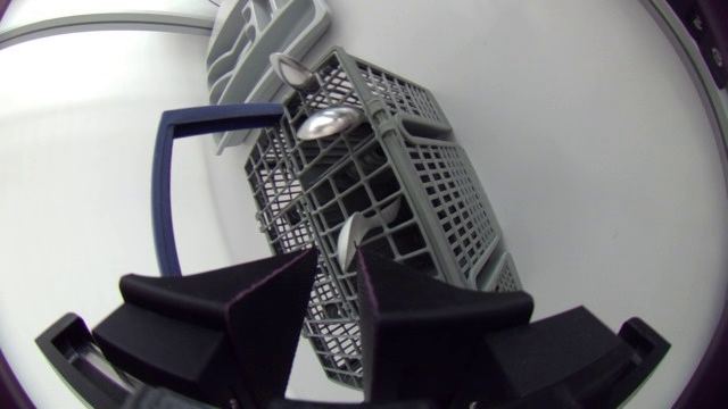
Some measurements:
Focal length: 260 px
<question>depth of pixel (488, 30)
(A) 17 centimetres (B) 26 centimetres (C) 12 centimetres (D) 38 centimetres</question>
<answer>(A)</answer>
<question>What's the range from the camera to pixel (168, 215)?
(A) 14 centimetres (B) 10 centimetres</question>
<answer>(B)</answer>
<question>From the camera's point of view, is pixel (499, 255) or pixel (313, 73) farther away?
(A) pixel (313, 73) (B) pixel (499, 255)</question>
<answer>(B)</answer>
<question>farther from camera: pixel (208, 258) or pixel (481, 299)?
(A) pixel (481, 299) (B) pixel (208, 258)</question>
<answer>(B)</answer>
<question>How far is pixel (488, 30) from pixel (208, 258)?
(A) 160 centimetres (B) 74 centimetres</question>
<answer>(B)</answer>
<question>What is the distance between the camera and pixel (331, 347)?
(A) 32 centimetres (B) 10 centimetres (C) 18 centimetres (D) 57 centimetres</question>
<answer>(C)</answer>
<question>Checking: how far is pixel (481, 299) from pixel (331, 347)?
(A) 5 centimetres (B) 10 centimetres (C) 18 centimetres (D) 34 centimetres</question>
<answer>(C)</answer>
